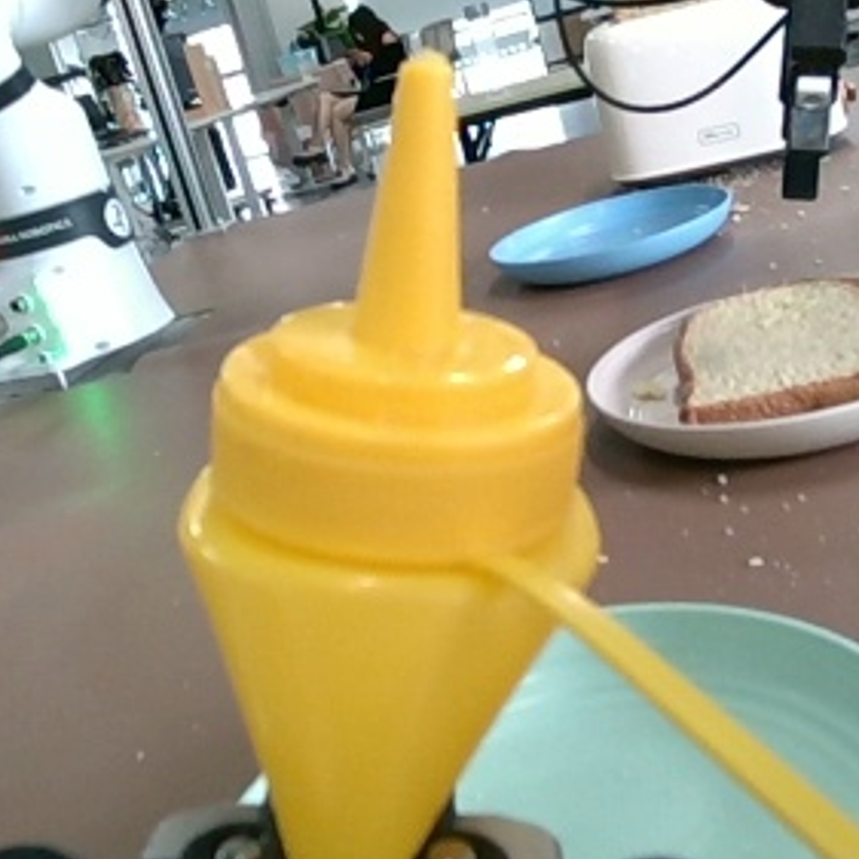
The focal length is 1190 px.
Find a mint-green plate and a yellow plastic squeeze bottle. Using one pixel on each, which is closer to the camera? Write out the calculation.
Mint-green plate: at (579, 759), depth ≈ 35.1 cm
Yellow plastic squeeze bottle: at (395, 453), depth ≈ 10.5 cm
Compare the depths: 10.5 < 35.1
Closer to the camera: yellow plastic squeeze bottle
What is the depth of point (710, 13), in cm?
108.5
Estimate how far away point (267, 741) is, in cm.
11.3
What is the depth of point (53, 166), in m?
1.05
